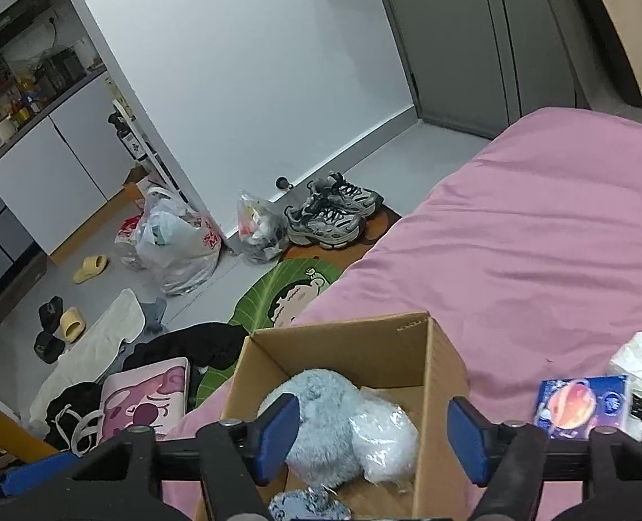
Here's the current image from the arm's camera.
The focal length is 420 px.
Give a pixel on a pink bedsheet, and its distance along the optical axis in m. column 614, row 246, 0.34 meters
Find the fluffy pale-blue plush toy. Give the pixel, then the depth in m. column 313, row 415, 0.29 meters
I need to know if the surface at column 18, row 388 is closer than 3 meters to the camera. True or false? True
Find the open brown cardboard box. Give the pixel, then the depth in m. column 439, row 376, 0.25 meters
